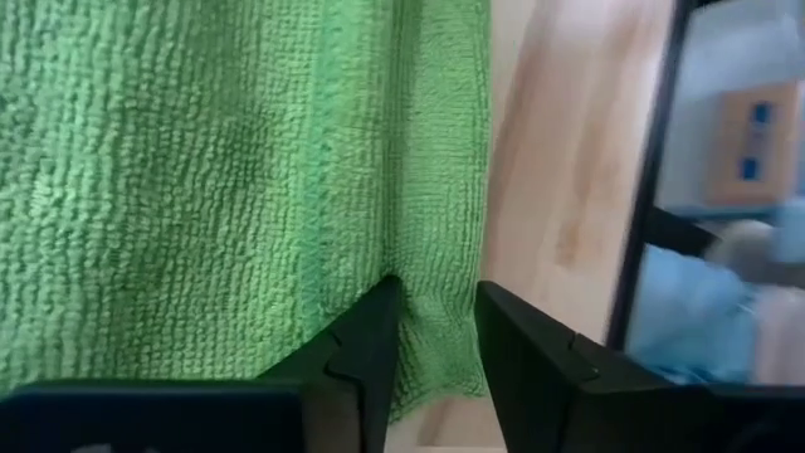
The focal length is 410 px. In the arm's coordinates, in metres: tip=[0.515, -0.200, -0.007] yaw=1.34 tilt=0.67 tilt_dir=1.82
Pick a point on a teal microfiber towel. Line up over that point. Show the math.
Teal microfiber towel: at (244, 137)
Spot straight below the gripper: (410, 291)
Gap right in the picture ≈ -0.043 m
Gap up in the picture ≈ 0.044 m
Picture right, in the arm's axes = (cos(yaw), sin(yaw)) = (cos(1.34), sin(1.34)) = (0.229, 0.973)
Picture up, in the arm's axes = (-sin(yaw), cos(yaw)) = (-0.973, 0.229)
Move = gap right × picture right + gap up × picture up = -0.043 × (0.229, 0.973) + 0.044 × (-0.973, 0.229) = (-0.053, -0.032) m
New position = tip + move = (0.515, -0.200) + (-0.053, -0.032) = (0.462, -0.232) m
Length of the move = √((-0.053)² + (-0.032)²) = 0.062 m
Lined up already (within 0.02 m)? 0.062 ≥ 0.02, so no
